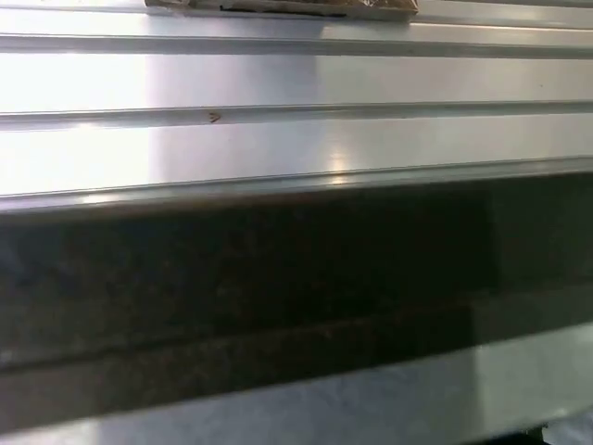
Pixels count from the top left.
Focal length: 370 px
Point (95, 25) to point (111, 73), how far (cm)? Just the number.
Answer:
2.7
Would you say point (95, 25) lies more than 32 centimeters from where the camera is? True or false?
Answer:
False.
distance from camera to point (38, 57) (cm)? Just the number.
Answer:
17.7
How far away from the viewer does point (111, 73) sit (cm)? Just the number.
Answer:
18.3
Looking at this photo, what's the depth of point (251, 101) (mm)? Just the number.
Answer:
196
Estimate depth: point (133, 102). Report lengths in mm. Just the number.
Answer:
182
